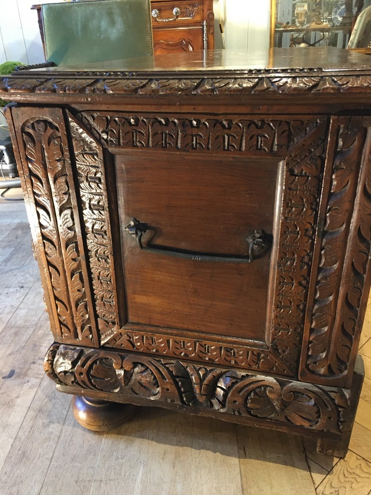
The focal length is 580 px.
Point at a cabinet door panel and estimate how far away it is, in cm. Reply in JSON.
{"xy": [198, 232], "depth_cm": 96.2}
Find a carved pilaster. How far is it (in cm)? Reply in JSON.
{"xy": [56, 223], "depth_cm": 101.5}
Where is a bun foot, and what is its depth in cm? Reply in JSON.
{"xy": [100, 413], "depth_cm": 115.3}
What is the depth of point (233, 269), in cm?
97.4
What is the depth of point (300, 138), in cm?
85.5
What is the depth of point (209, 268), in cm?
98.4
